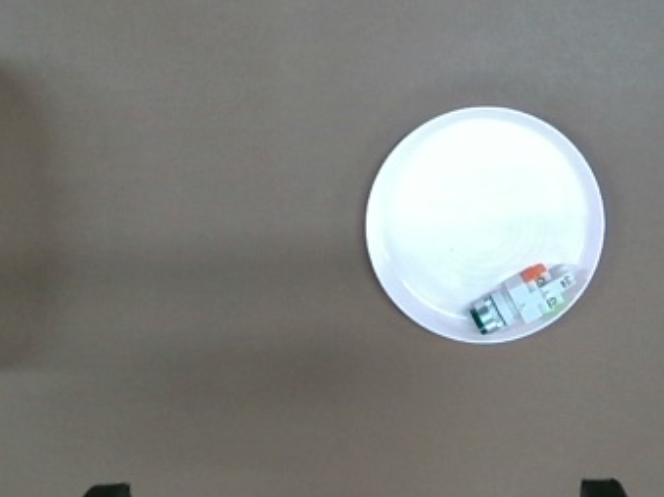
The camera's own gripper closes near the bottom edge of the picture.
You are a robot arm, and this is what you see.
What's the move from fingertips to the plate at (484, 196), per gripper axis?
[1] left: 75 millimeters, up: 28 millimeters, forward: 438 millimeters [2] left: 75 millimeters, down: 28 millimeters, forward: 438 millimeters [3] right: 75 millimeters, down: 28 millimeters, forward: 438 millimeters [4] right: 75 millimeters, up: 28 millimeters, forward: 438 millimeters
Answer: 4
